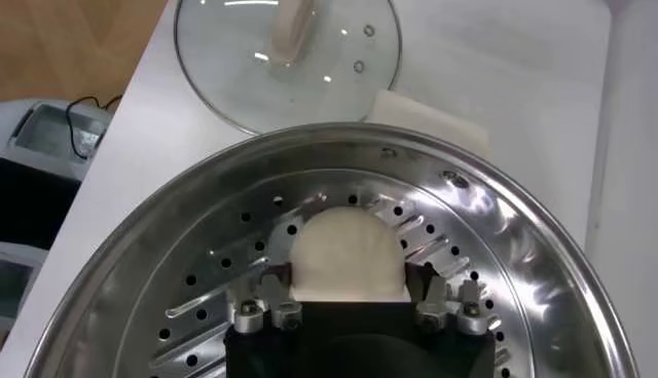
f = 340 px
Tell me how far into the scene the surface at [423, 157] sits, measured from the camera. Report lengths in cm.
23.4 cm
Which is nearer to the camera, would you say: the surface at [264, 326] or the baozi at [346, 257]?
the surface at [264, 326]
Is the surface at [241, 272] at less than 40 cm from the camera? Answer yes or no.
yes
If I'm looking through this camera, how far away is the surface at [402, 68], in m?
0.436 m
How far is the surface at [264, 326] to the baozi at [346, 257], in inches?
3.4 in
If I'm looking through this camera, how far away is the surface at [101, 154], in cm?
37.4 cm
